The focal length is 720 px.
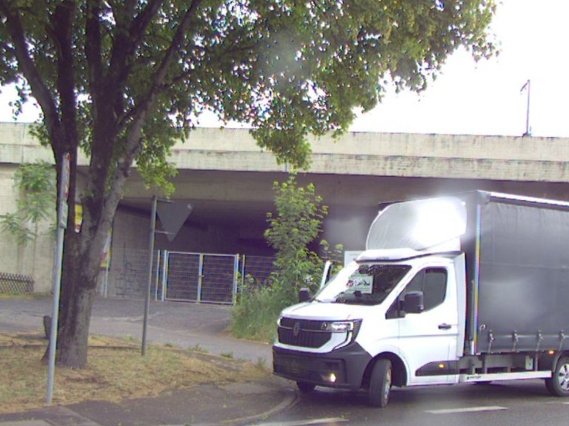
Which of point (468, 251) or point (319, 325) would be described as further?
point (468, 251)

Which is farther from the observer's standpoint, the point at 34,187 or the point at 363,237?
the point at 34,187

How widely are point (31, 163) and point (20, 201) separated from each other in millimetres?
1768

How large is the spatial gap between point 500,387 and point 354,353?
3.92m

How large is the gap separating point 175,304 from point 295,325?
16.2m

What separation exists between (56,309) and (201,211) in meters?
29.7

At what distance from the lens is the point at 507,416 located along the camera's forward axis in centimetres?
959

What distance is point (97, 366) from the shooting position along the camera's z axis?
35.1 feet

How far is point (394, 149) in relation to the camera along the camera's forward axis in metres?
30.6

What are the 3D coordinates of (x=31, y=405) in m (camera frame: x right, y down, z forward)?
(-3.18, 2.32, 8.68)

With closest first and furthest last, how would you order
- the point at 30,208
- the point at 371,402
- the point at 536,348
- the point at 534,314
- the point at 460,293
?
the point at 371,402 → the point at 460,293 → the point at 534,314 → the point at 536,348 → the point at 30,208

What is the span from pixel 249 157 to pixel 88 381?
2144cm

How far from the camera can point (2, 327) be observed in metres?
14.3

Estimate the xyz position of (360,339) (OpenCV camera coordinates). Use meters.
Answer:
(1.08, 1.76, 10.46)

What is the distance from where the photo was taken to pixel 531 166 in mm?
30355

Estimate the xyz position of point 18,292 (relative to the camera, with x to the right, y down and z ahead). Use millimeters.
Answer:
(-10443, 2990, 27423)

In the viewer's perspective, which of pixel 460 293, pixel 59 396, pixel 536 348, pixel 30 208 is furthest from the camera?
pixel 30 208

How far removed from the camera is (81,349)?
39.3ft

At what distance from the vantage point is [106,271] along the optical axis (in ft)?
115

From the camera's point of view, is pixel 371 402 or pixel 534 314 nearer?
pixel 371 402

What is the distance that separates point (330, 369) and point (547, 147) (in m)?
22.7

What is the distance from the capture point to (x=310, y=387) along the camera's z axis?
11.8m

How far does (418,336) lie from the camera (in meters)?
11.0
